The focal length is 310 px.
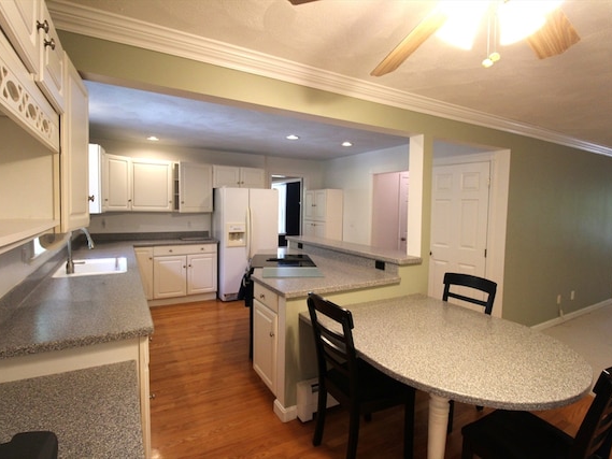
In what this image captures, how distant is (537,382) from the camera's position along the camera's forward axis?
1242 mm

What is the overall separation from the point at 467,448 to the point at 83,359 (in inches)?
66.5

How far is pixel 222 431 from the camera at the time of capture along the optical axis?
1994 millimetres

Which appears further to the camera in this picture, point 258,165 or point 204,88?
point 258,165

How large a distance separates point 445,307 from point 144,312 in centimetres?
186

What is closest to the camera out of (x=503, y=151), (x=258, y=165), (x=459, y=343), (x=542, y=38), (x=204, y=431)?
(x=542, y=38)

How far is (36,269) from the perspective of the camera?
197cm

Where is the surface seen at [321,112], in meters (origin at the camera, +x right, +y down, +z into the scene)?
(0.10, -0.81, 2.18)

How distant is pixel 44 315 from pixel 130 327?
1.58 ft

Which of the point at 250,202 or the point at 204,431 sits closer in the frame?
the point at 204,431

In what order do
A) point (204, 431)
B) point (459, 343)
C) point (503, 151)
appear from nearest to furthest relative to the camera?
point (459, 343) < point (204, 431) < point (503, 151)

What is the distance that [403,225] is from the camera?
219 inches

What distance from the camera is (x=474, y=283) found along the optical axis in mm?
2169

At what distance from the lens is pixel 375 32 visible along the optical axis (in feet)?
5.28

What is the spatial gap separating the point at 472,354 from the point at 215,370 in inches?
82.4

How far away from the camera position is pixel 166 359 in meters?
2.87

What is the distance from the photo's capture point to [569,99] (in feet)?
8.29

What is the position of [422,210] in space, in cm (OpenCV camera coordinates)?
(97, -16, 266)

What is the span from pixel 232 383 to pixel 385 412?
119 centimetres

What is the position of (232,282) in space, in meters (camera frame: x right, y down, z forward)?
(-1.09, 0.78, 4.63)

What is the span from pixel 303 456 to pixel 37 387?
1.40m

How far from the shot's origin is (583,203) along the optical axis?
4.16 m

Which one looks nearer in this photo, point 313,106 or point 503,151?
point 313,106
